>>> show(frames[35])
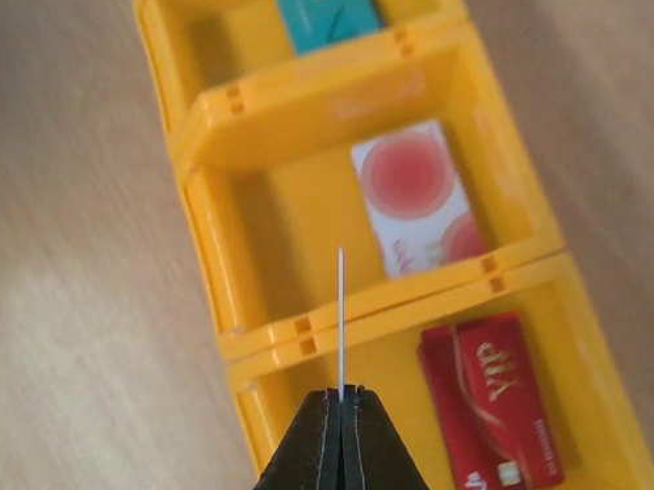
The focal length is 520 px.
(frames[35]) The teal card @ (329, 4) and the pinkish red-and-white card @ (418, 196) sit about 5.5 in from each other.
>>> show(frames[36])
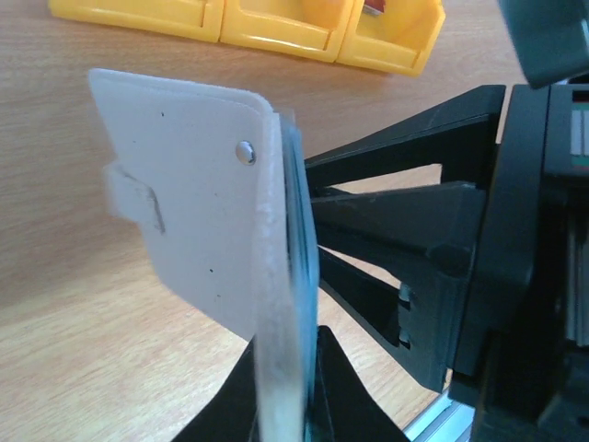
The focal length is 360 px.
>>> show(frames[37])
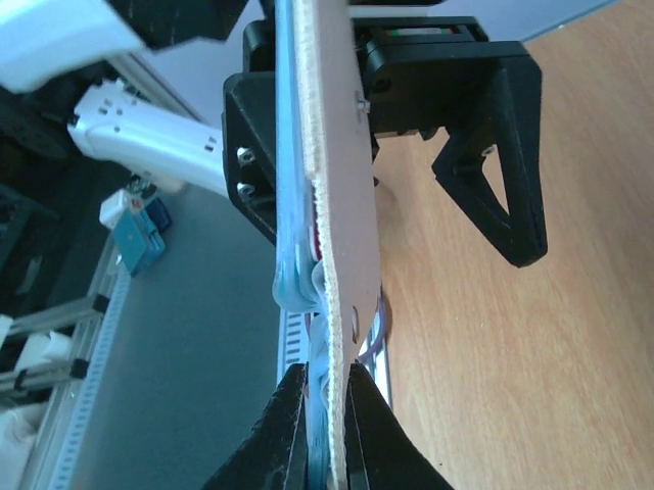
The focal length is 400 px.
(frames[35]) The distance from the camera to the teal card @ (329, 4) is 12.9 in.
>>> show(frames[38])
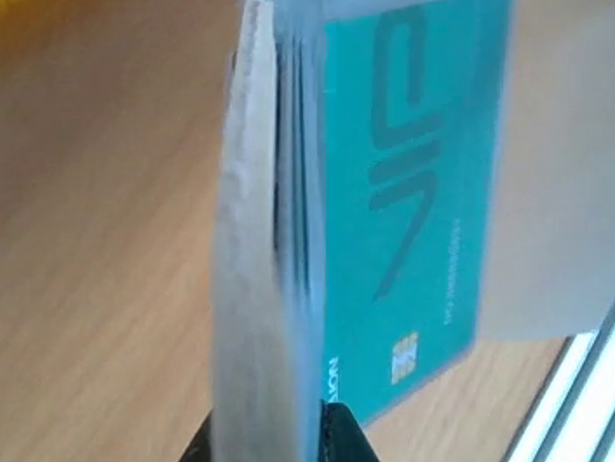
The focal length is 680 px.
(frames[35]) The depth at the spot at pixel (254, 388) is 10.4 in.
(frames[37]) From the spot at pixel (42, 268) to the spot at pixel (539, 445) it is 132.8 in.
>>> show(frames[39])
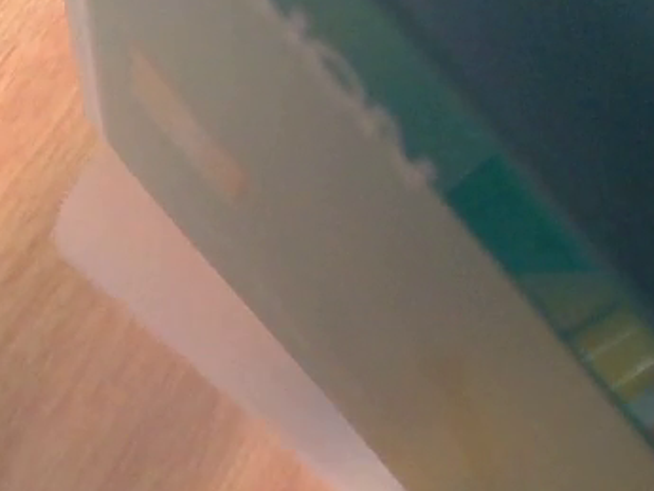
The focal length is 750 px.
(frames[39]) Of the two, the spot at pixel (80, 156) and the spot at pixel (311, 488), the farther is the spot at pixel (311, 488).
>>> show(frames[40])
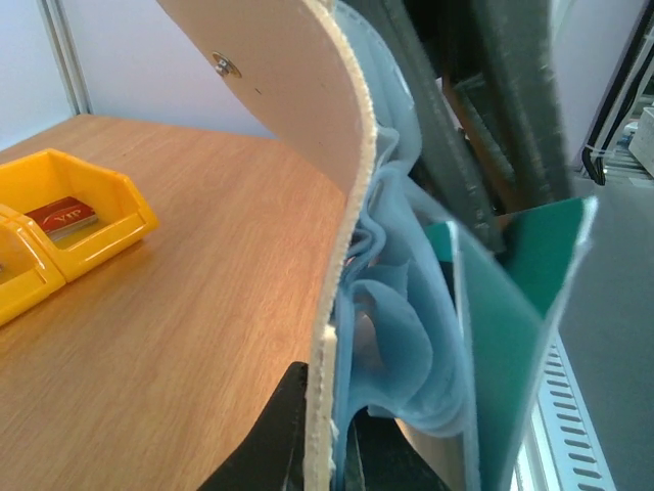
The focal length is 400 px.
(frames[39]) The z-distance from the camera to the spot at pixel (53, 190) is 10.6 in.
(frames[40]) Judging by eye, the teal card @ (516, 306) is 2.8 in from the camera.
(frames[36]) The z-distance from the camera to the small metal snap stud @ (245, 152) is 3.6 in.
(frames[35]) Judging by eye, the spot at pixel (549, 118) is 12.3 in from the camera.
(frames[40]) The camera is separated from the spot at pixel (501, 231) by 3.3 in.
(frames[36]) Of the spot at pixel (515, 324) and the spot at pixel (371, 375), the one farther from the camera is the spot at pixel (371, 375).
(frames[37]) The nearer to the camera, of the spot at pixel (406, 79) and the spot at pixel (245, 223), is the spot at pixel (406, 79).
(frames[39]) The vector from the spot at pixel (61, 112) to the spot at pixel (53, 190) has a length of 1.1 in.
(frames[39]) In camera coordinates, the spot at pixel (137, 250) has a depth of 12.0 in.
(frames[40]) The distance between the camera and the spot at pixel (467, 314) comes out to 2.9 in.
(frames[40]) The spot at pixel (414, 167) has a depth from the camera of 3.2 in.
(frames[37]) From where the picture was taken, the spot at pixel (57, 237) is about 117.8 in away.
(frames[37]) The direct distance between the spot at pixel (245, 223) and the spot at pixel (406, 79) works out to 19.7 in.
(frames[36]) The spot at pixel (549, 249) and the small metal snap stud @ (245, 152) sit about 2.8 in from each other.
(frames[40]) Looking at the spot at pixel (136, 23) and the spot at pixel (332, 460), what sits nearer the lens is the spot at pixel (332, 460).
